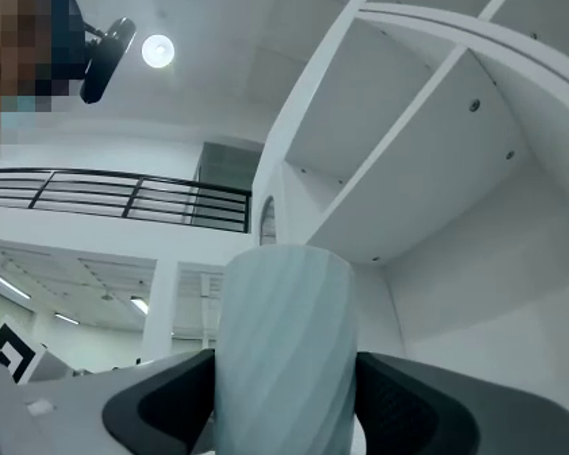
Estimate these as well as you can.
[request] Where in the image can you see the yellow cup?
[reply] not in this picture
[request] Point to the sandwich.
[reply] can't see any sandwich
[request] What's the z-distance of the point at <308, 261> from the camera?
[reply] 8 centimetres
[request] Does this frame include the cup?
[reply] yes
